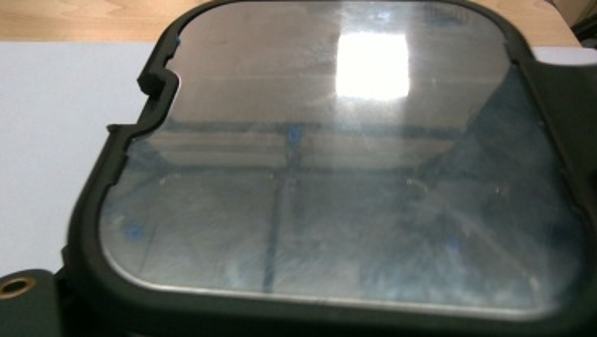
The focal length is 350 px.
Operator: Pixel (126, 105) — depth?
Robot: That's 19.0cm.
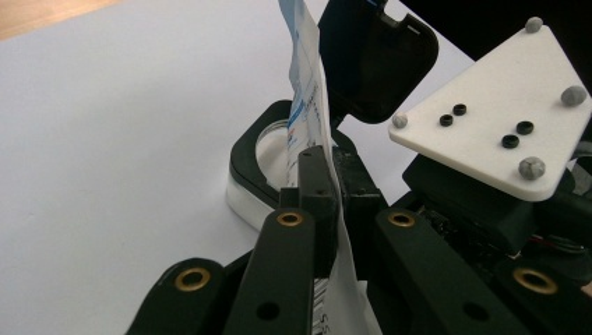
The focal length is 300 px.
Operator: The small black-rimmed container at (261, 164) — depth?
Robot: That's 19.4cm.
